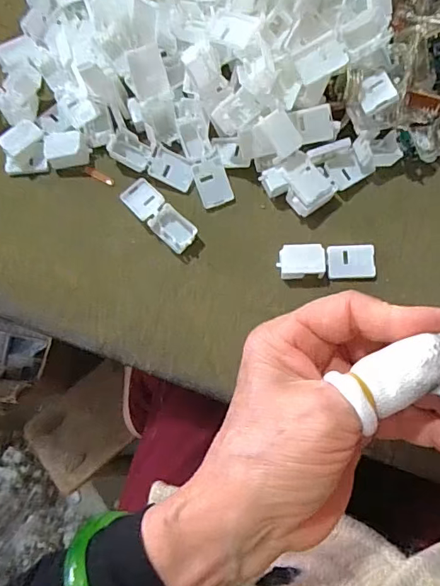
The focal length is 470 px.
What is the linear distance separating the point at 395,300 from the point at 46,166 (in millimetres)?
230

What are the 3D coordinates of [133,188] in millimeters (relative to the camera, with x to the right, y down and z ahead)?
(-54, -65, 291)

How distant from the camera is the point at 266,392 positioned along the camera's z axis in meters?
0.190

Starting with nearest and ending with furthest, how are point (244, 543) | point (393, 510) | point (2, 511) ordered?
point (244, 543) < point (393, 510) < point (2, 511)

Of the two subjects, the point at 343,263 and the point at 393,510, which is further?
the point at 393,510

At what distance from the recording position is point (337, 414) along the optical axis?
0.173 metres

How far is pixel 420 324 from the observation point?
0.614ft

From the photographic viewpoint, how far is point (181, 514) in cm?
19.5

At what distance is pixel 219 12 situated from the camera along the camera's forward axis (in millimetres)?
266

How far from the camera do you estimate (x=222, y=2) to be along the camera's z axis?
265 millimetres

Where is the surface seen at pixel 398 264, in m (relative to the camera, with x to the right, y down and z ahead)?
(0.104, -0.016, 0.272)

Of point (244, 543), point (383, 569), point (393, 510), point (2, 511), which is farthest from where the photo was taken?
point (2, 511)

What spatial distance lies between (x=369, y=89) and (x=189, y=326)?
0.170 m

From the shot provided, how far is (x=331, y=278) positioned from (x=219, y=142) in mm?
110

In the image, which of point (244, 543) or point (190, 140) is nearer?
point (244, 543)

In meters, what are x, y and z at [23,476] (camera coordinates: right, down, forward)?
(-0.366, 0.341, 0.868)

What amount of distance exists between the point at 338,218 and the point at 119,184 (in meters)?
0.137

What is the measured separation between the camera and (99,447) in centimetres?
72.9

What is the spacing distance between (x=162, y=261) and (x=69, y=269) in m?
0.057

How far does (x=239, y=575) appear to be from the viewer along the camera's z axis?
197 mm

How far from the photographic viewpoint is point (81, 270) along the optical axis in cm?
28.5

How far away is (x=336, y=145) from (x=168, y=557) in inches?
9.10

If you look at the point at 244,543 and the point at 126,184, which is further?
the point at 126,184
